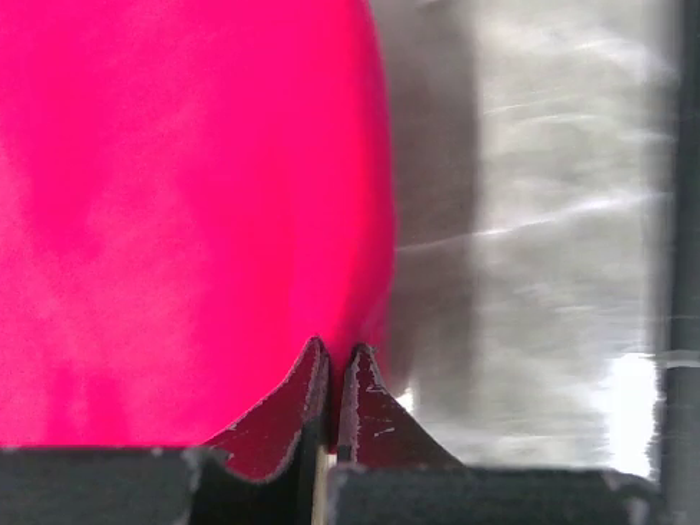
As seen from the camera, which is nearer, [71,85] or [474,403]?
[474,403]

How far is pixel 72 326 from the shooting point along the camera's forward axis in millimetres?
232

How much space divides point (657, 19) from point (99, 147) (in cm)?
20.9

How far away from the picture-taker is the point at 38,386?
0.775ft

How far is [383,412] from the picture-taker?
95mm

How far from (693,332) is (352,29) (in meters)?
0.15

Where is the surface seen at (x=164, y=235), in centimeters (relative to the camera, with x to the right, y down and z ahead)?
(-7.2, -1.0, 22.1)

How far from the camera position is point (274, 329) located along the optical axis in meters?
0.21

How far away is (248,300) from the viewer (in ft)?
0.69

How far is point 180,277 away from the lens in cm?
21.9

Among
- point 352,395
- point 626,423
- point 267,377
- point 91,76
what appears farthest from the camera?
point 91,76

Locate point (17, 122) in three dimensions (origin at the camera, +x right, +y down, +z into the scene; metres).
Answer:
(-0.138, -0.058, 0.239)

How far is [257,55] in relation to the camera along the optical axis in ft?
0.69

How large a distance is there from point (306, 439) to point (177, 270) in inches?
5.96

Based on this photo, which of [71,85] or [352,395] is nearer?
[352,395]

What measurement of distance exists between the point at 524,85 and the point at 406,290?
0.08m

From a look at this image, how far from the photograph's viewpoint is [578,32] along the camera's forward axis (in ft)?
0.62

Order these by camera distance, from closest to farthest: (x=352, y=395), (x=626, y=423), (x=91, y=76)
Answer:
(x=352, y=395)
(x=626, y=423)
(x=91, y=76)

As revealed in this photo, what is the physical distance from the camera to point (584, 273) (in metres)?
0.19

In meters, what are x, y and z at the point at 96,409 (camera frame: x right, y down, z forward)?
(-0.103, 0.060, 0.228)

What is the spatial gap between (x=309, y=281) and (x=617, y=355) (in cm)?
10.8

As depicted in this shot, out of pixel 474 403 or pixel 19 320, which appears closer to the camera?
pixel 474 403

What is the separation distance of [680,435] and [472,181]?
4.27 inches
